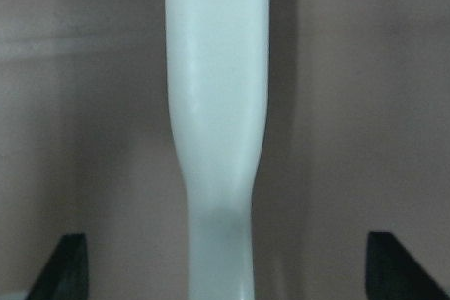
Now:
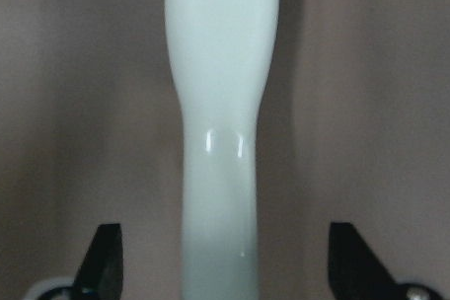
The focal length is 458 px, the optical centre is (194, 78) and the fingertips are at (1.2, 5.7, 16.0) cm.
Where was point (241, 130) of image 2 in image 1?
[238, 205]
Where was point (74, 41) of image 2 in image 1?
[89, 108]
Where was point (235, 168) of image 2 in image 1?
[233, 239]
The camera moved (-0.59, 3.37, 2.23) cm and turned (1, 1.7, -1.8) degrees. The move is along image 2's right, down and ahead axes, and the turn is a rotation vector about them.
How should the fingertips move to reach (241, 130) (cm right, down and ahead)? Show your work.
Same point in image 1: (238, 205)
Lens distortion: small
Corrected for the turn = (238, 205) rotated by (-1, -1.7, 1.8) degrees = (220, 214)
Disparity in y = 214 - 130 = 84 px
Pixels from centre = 214 - 78 = 136 px
Depth = (focal length · move down - pixels from centre · move ahead) / disparity = (458 · 3.37 - 136 · 2.23) / 84 = (1543.46 - 303.28) / 84 = 1240.18 / 84 = 14.8 cm
Right of the camera = (x - centre x) · depth / focal length = (241 - 194) · 14.8 / 458 = 1.5 cm
Down from the camera = (y - centre y) · depth / focal length = (130 - 78) · 14.8 / 458 = 1.7 cm
Offset = (right, down, depth) - fingertips = (1.5, 1.7, 14.8) - (1.2, 5.7, 16.0) = (0.3, -4.0, -1.2) cm
Would closing now pinch that exact spot? no
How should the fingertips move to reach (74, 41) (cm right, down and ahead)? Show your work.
Same point in image 1: (89, 108)
Lens distortion: small
Corrected for the turn = (89, 108) rotated by (-1, -1.7, 1.8) degrees = (73, 113)
Disparity in y = 113 - 41 = 72 px
Pixels from centre = 113 - 78 = 35 px
Depth = (focal length · move down - pixels from centre · move ahead) / disparity = (458 · 3.37 - 35 · 2.23) / 72 = (1543.46 - 78.05) / 72 = 1465.41 / 72 = 20.4 cm
Right of the camera = (x - centre x) · depth / focal length = (74 - 194) · 20.4 / 458 = -5.3 cm
Down from the camera = (y - centre y) · depth / focal length = (41 - 78) · 20.4 / 458 = -1.6 cm
Offset = (right, down, depth) - fingertips = (-5.3, -1.6, 20.4) - (1.2, 5.7, 16.0) = (-6.5, -7.3, 4.4) cm
Would closing now pinch that exact spot? no
